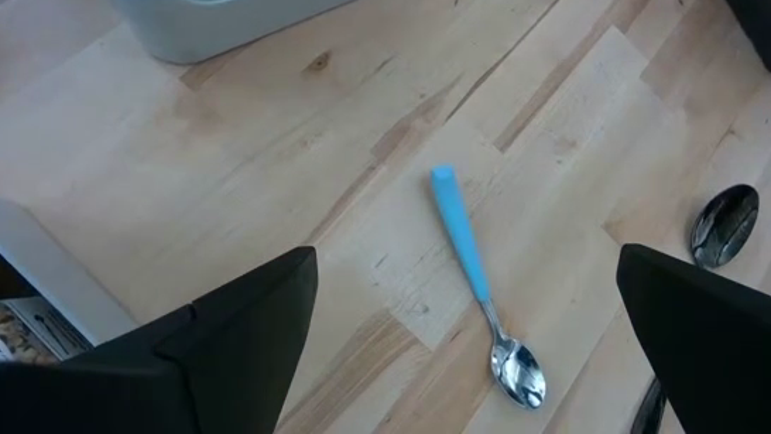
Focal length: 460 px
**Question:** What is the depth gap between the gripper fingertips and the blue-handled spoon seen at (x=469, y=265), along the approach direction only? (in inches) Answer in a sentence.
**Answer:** The fingertips would draw even with the blue-handled spoon seen at (x=469, y=265) after a forward move of 6.1 in.

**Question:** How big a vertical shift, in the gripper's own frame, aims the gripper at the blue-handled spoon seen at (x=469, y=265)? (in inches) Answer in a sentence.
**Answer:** In the end effector's frame, the blue-handled spoon seen at (x=469, y=265)'s up/down displacement from the approach line is 3.5 in down.

